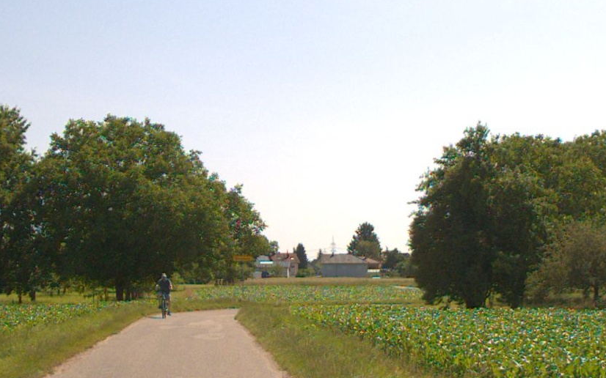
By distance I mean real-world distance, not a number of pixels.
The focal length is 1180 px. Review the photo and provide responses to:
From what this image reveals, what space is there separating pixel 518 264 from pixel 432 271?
4741 millimetres

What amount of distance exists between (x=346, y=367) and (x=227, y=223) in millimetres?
60697

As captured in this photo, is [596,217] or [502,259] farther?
[596,217]

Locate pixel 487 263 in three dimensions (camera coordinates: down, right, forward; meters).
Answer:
(3.95, 10.23, 65.93)

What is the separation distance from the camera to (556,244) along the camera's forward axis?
62684mm

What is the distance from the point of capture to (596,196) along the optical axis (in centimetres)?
7094

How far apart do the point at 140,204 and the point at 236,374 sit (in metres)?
59.1

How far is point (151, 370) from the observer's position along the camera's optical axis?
18.3m

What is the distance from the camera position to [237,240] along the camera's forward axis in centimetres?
7914

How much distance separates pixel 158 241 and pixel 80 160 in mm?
7807

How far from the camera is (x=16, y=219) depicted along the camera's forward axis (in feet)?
258

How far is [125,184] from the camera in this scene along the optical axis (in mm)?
77000

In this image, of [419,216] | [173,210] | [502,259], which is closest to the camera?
[502,259]

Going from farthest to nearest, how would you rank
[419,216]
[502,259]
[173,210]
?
[173,210] → [419,216] → [502,259]

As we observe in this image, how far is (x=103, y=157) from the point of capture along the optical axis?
257 ft

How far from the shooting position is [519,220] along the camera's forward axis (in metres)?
66.2

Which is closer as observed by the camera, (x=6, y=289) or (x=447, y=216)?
(x=447, y=216)

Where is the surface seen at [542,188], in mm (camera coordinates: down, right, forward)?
(19, 13688, 68378)

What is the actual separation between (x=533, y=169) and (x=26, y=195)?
109 ft

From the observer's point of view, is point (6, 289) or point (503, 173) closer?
point (503, 173)

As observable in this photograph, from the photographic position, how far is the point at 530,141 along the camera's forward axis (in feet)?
233

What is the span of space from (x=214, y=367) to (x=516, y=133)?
178 ft

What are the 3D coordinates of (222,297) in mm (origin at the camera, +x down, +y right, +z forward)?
(6304, -4869, 71723)
